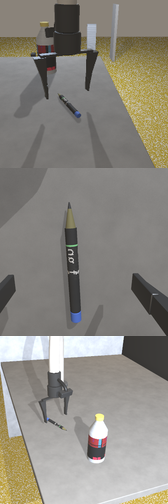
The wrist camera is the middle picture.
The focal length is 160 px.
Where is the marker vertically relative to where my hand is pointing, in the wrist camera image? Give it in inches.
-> up: 0.2in
